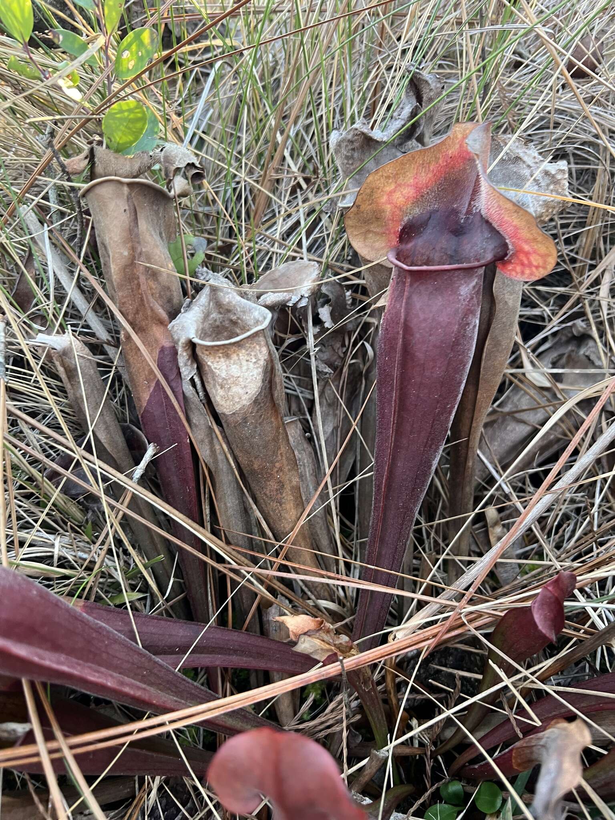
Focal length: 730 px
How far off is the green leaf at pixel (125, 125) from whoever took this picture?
about 29.3 cm
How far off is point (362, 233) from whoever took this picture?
about 28.6 cm
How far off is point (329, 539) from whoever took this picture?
about 34.5 cm
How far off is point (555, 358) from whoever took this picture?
about 39.0 cm
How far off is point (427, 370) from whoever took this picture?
about 27.5 cm
